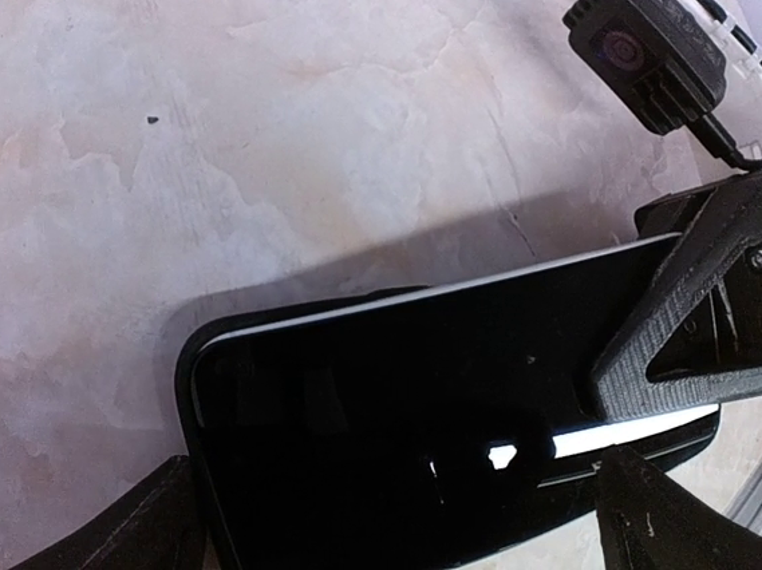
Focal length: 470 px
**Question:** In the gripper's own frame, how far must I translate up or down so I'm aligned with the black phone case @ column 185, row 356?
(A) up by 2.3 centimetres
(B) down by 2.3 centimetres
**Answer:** A

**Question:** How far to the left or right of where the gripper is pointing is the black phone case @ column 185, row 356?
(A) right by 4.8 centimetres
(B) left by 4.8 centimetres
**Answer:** B

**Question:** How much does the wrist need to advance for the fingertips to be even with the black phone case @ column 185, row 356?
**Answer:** 1.5 centimetres

